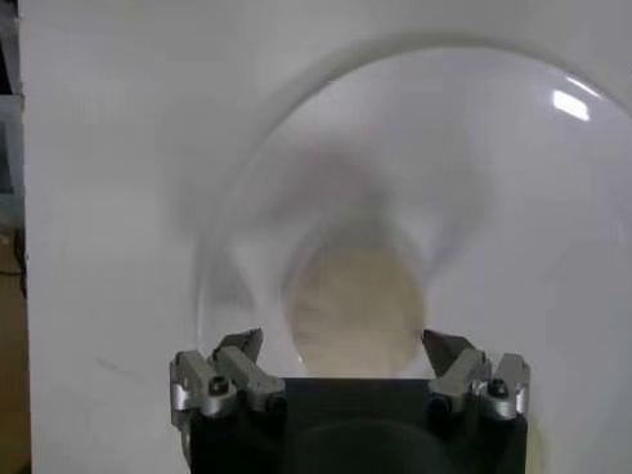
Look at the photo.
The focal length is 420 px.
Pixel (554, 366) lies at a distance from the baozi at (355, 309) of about 142 millimetres.
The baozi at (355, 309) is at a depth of 259 millimetres.
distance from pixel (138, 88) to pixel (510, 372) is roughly 251 millimetres
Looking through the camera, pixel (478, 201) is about 270 millimetres away.
